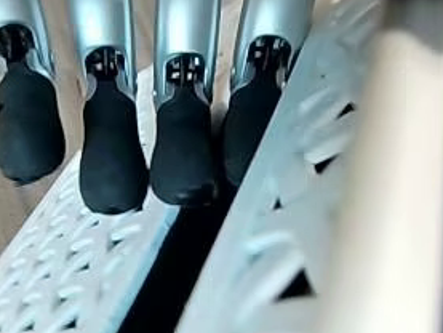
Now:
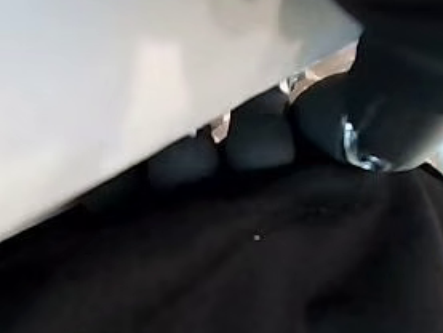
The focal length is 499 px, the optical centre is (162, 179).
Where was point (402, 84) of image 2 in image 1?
on the gripper
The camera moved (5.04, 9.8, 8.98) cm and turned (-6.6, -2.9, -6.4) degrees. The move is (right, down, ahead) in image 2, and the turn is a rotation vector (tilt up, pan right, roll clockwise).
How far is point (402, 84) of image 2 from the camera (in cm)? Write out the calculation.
Same point in image 1: it moves with the camera, so can't triangulate
Depth by eye ≈ 8.7 cm
